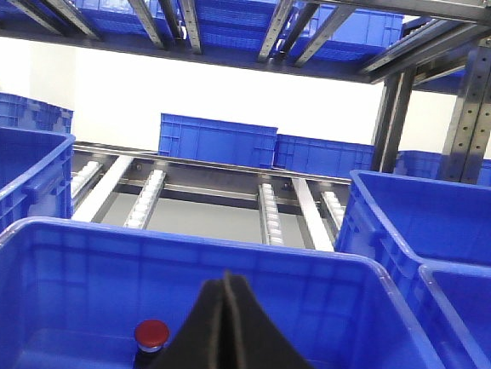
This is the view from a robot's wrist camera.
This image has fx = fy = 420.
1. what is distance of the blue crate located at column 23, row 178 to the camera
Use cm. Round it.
59 cm
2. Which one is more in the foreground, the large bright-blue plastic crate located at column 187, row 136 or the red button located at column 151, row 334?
the red button
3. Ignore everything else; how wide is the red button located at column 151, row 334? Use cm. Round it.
4 cm
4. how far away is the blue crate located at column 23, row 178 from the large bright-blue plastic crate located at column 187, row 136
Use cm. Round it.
96 cm
